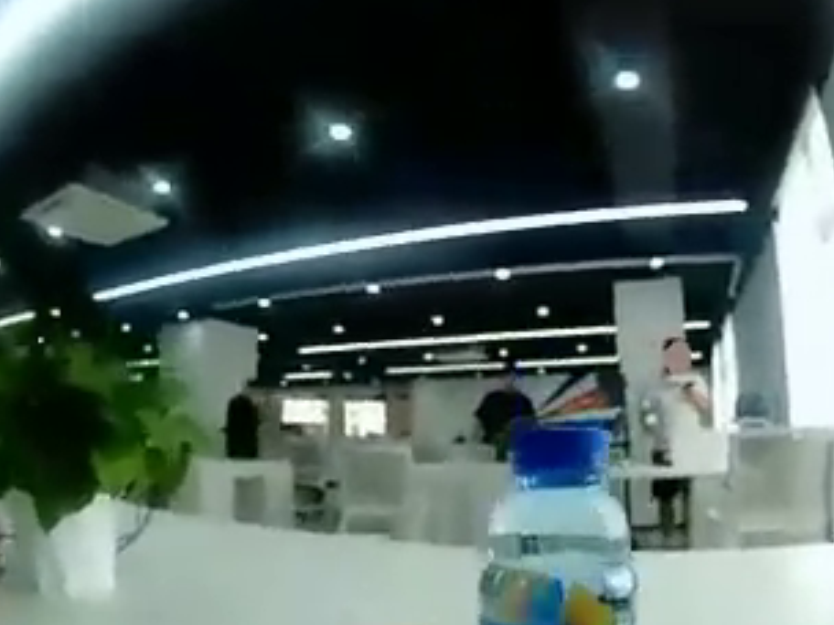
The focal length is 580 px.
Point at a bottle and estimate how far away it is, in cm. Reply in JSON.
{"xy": [561, 577], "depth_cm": 21.6}
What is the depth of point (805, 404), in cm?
337.5
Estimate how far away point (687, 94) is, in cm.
290.2
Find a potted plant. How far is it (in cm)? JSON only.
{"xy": [58, 431], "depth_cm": 47.3}
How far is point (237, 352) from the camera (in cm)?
538.4
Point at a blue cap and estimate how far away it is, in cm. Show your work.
Position in the image: (541, 450)
Edge pixels: (511, 452), (607, 452)
Size in pixels = 607 - 511 = 96 px
Real size ≈ 4.0 cm
Depth = focal length * real size / size in pixels = 580 * 4.0 / 96 = 24.2 cm
